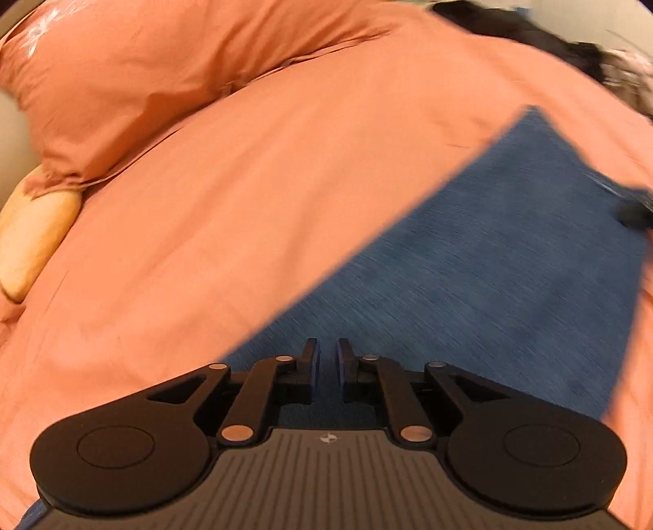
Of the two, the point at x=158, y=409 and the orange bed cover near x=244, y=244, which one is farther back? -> the orange bed cover near x=244, y=244
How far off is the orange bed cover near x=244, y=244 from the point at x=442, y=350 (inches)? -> 6 in
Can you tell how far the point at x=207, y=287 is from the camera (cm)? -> 20 cm
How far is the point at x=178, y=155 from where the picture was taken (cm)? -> 31 cm
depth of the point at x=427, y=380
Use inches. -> 3 in
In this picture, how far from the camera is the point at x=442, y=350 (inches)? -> 5 in
